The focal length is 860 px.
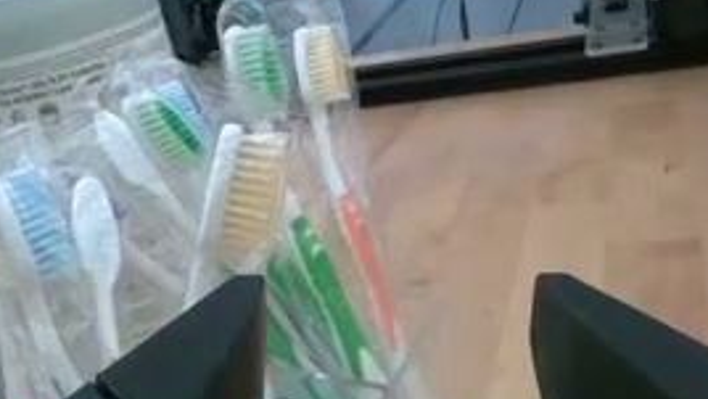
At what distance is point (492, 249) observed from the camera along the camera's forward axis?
49.6 cm

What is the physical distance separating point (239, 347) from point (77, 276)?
0.469 feet

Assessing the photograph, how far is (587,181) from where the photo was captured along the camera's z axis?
55.0 cm

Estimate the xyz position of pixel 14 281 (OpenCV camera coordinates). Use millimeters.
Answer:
(-86, 21, 213)

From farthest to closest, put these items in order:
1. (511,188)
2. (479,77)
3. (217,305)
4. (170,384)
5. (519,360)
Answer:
(479,77)
(511,188)
(519,360)
(217,305)
(170,384)

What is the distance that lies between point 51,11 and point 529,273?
0.906 feet

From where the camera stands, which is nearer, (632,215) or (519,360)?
(519,360)

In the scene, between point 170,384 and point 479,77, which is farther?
point 479,77

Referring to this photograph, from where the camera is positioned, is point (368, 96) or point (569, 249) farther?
point (368, 96)

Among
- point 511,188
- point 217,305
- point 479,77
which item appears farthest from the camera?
point 479,77

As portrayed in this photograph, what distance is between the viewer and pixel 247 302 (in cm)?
9.6

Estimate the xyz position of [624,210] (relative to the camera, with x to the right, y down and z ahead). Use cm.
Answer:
(15.6, 0.5, 50.4)

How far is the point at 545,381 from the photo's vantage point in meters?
0.10

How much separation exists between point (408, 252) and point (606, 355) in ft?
1.42

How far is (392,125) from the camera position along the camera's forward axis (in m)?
0.73

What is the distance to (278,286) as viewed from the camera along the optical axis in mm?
237

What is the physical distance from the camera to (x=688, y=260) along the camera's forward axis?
1.452 feet

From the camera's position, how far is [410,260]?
508 mm

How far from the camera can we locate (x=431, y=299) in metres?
0.46

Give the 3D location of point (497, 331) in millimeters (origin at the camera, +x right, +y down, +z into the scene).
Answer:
(69, 64, 424)

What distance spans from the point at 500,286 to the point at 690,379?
15.17 inches
